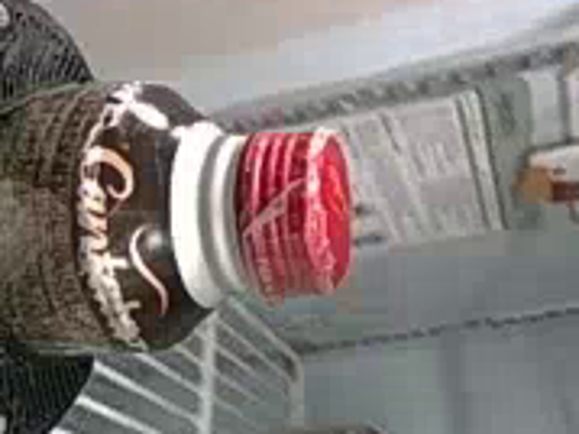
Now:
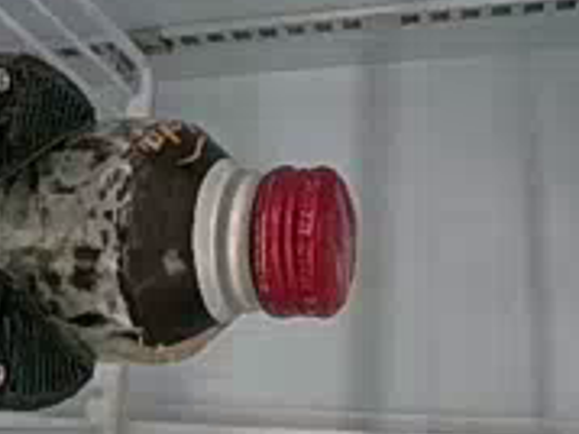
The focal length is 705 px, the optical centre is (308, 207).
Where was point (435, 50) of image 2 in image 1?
[491, 338]
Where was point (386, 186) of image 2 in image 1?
out of view
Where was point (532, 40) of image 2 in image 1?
[553, 328]
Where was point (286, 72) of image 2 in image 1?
[392, 357]
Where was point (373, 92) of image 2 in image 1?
[453, 368]
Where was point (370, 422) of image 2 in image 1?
out of view
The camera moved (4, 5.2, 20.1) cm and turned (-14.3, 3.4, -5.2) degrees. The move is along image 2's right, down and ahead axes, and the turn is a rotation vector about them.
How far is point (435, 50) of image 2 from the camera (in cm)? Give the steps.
Same point in image 1: (491, 338)
Lens distortion: small
With the camera's turn undone = (491, 338) rotated by (14.3, -3.4, 5.2) degrees = (440, 174)
Parallax in y = 174 − 50 = 124 px
Pixels from centre = 174 − 207 = -33 px
Depth = (focal length × move down − pixels from centre × move ahead) / parallax = (705 × 5.2 − (-33) × 20.1) / 124 = (3666 − (-663.3)) / 124 = 4329.3 / 124 = 34.9 cm
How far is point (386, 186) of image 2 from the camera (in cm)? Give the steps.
Same point in image 1: out of view, so can't triangulate
Depth by eye ≈ 34.3 cm
